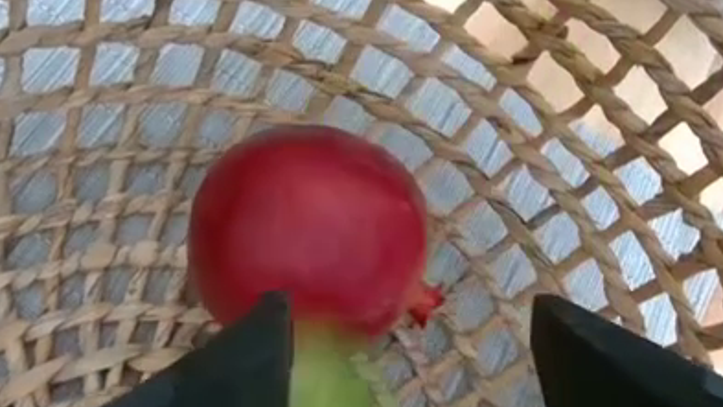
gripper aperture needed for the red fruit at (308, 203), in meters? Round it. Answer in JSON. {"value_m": 0.08}
